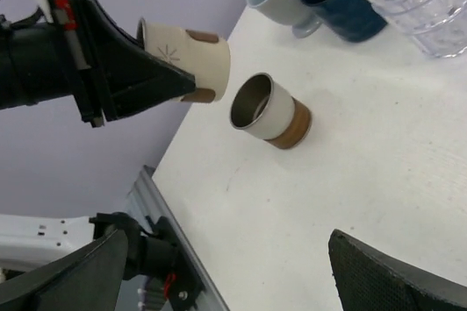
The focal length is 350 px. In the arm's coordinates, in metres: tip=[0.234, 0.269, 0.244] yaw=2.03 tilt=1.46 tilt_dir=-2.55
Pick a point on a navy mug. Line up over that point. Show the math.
Navy mug: at (341, 8)
Going straight down, the gripper lands at: (439, 301)
Offset right in the picture ≈ 0.014 m, after correcting for the viewing angle (in raw pixels, the point is left of the landing spot)
Offset up in the picture ≈ 0.303 m
Picture right, in the arm's axes = (cos(yaw), sin(yaw)) = (cos(2.03), sin(2.03)) = (-0.443, 0.896)
Picture up, in the arm's axes = (-sin(yaw), cos(yaw)) = (-0.896, -0.443)
Move = offset right × picture right + offset up × picture up = 0.014 × (-0.443, 0.896) + 0.303 × (-0.896, -0.443) = (-0.278, -0.122) m
Goal = tip + move = (0.234, 0.269) + (-0.278, -0.122) = (-0.044, 0.147) m
Distance to move = √((-0.278)² + (-0.122)²) = 0.304 m
Lined up before moving (within 0.02 m)? 0.304 ≥ 0.02, so no
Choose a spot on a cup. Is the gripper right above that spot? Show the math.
Cup: at (287, 116)
Going straight down, the gripper lands at: (439, 301)
Offset right in the picture ≈ -0.092 m
Offset up in the picture ≈ 0.229 m
Picture right, in the arm's axes = (cos(yaw), sin(yaw)) = (cos(2.03), sin(2.03)) = (-0.443, 0.896)
Picture up, in the arm's axes = (-sin(yaw), cos(yaw)) = (-0.896, -0.443)
Move = offset right × picture right + offset up × picture up = -0.092 × (-0.443, 0.896) + 0.229 × (-0.896, -0.443) = (-0.164, -0.184) m
Goal = tip + move = (0.234, 0.269) + (-0.164, -0.184) = (0.070, 0.085) m
Distance to move = √((-0.164)² + (-0.184)²) = 0.246 m
Lined up (within 0.02 m)? 0.246 ≥ 0.02, so no
